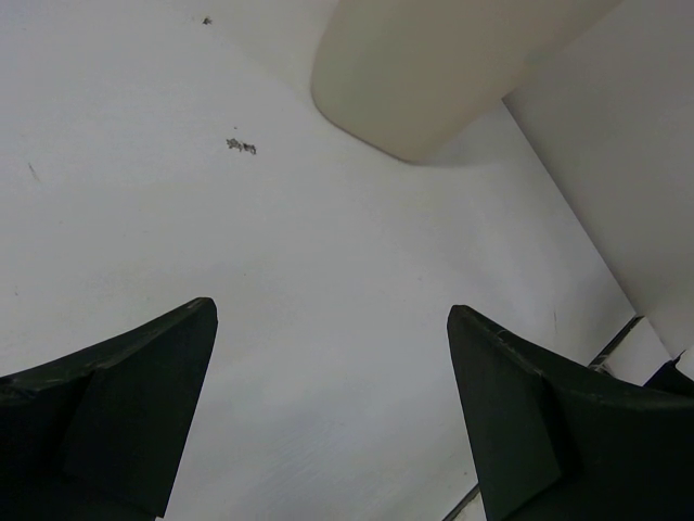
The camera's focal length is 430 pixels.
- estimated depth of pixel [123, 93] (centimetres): 37.1
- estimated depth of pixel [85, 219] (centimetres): 30.9
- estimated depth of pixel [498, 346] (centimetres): 10.1
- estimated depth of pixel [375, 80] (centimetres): 44.2
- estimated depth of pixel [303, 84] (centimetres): 50.2
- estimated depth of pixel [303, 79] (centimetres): 50.6
